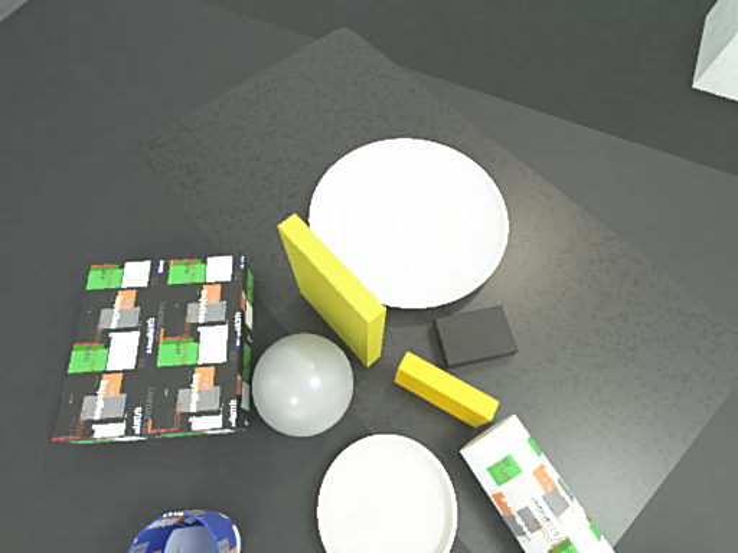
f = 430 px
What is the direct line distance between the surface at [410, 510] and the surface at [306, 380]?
11.6 cm.
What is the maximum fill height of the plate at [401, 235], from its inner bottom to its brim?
1.4 cm.
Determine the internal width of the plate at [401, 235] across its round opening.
16.2 cm.
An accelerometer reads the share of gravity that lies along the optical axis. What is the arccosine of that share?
25 degrees.
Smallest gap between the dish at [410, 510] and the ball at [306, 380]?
2.0 cm.
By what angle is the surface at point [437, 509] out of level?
2 degrees.
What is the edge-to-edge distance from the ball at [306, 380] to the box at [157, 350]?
1.1 cm.
